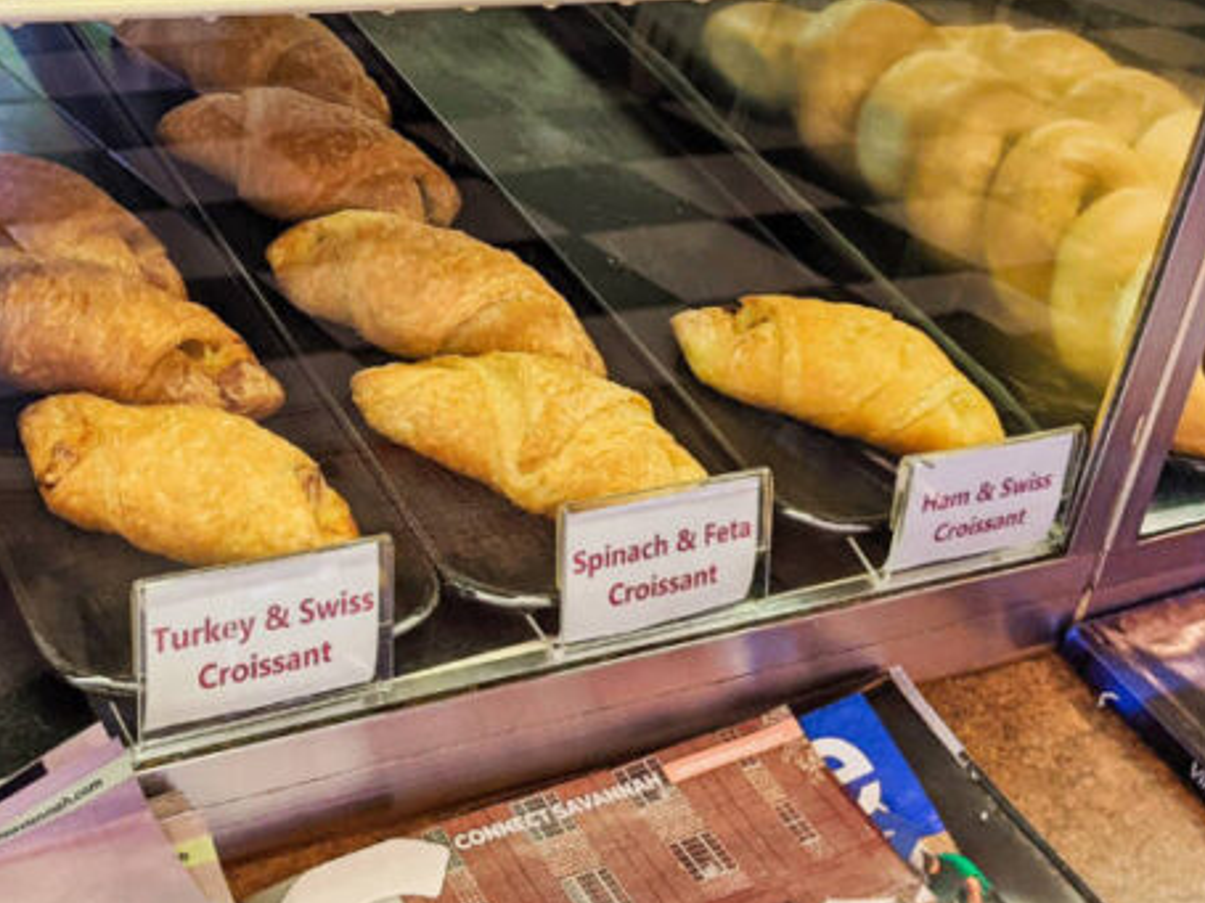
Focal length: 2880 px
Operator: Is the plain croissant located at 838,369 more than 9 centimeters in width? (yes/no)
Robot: no
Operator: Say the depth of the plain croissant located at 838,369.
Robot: 134.2 centimeters
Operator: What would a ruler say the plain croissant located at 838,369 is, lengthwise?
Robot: 16.1 centimeters
